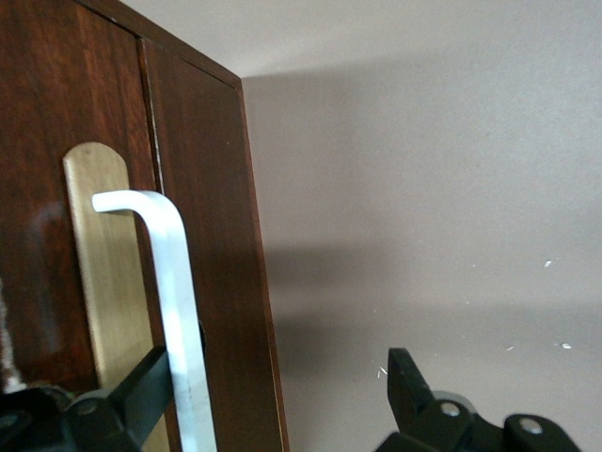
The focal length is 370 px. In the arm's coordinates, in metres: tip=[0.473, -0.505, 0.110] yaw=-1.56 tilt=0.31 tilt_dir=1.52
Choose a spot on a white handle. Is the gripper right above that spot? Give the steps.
White handle: at (157, 211)
Spot straight below the gripper: (339, 300)
Offset right in the picture: about -0.033 m
Offset up in the picture: about 0.072 m
Picture right, in the arm's axes = (cos(yaw), sin(yaw)) = (cos(-1.56), sin(-1.56)) = (0.011, -1.000)
Picture up, in the arm's axes = (-sin(yaw), cos(yaw)) = (1.000, 0.011)
Move = offset right * picture right + offset up * picture up = -0.033 * (0.011, -1.000) + 0.072 * (1.000, 0.011) = (0.072, 0.034) m
New position = tip + move = (0.473, -0.505) + (0.072, 0.034) = (0.545, -0.471) m
Length of the move = sqrt(0.072^2 + 0.034^2) = 0.080 m
Lined up (within 0.02 m)? 0.080 >= 0.02, so no
